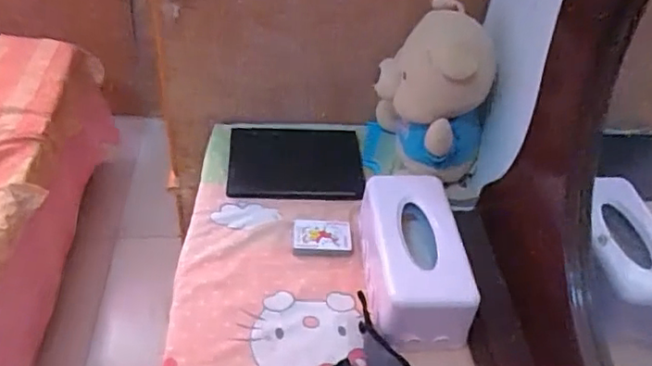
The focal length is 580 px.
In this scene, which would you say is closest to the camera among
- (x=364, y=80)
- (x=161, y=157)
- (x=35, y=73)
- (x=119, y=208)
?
(x=364, y=80)

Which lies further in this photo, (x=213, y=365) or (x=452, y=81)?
(x=452, y=81)

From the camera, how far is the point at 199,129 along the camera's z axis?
1.124 metres

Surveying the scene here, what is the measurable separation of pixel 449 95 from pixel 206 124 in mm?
476

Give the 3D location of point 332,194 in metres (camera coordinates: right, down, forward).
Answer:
(0.011, 0.018, 0.987)

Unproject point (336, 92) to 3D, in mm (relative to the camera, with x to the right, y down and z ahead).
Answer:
(21, -184, 1176)

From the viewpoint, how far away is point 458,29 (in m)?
0.848

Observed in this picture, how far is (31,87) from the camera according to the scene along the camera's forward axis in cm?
153.7

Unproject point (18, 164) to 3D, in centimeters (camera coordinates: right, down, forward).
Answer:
(-71.0, -4.3, 130.6)

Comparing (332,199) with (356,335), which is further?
(332,199)

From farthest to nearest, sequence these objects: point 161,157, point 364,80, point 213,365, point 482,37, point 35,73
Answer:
point 161,157, point 35,73, point 364,80, point 482,37, point 213,365

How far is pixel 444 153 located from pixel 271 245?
304 mm

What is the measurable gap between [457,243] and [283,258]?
10.14 inches

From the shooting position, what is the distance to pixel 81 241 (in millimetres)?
1771

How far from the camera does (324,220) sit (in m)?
0.933

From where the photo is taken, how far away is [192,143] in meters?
1.158

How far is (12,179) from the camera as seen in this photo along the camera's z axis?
127.9 cm

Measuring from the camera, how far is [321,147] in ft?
3.516

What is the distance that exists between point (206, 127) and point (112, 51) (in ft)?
3.201

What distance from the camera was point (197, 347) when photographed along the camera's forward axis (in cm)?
77.4

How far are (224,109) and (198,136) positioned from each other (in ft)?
0.357

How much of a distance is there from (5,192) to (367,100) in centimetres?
82.0
